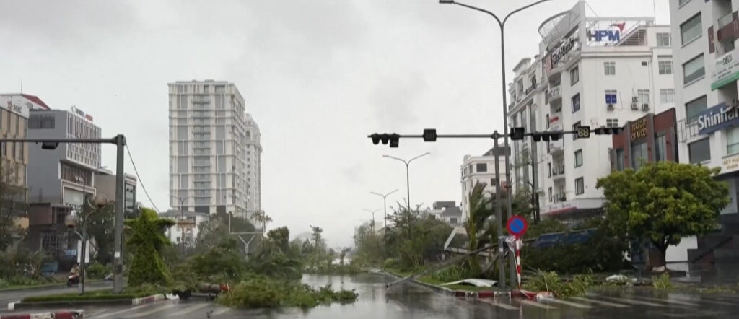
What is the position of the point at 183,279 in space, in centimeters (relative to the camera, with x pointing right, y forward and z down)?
(-842, 3256, 545)

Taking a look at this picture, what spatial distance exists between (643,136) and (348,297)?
34.6 meters

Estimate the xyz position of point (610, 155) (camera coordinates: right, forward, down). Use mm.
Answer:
(20189, 60250, -333)

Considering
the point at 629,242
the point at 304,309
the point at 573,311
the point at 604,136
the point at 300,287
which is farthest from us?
the point at 604,136

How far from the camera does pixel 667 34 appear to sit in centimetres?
6444

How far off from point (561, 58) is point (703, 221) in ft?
122

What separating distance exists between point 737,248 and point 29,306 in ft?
124

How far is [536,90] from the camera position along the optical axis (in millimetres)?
75375

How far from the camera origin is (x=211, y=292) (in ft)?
88.0

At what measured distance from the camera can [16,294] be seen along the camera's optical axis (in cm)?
3809

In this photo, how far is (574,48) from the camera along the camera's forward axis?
215ft

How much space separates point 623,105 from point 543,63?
12.5 m

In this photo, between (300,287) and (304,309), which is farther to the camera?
(300,287)

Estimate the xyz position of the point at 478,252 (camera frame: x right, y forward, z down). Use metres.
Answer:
(4.64, 30.67, 3.96)

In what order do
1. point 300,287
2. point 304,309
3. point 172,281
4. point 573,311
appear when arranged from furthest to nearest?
point 172,281
point 300,287
point 304,309
point 573,311

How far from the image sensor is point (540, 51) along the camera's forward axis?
78.4 metres

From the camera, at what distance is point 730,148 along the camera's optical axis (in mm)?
39688

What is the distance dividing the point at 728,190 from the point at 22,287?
4033cm

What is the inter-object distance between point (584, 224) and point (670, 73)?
109ft

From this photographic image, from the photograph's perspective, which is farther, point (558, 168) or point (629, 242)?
point (558, 168)

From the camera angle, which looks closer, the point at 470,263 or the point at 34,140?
the point at 34,140

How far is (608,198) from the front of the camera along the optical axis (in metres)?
35.6

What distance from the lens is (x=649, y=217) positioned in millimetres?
33438
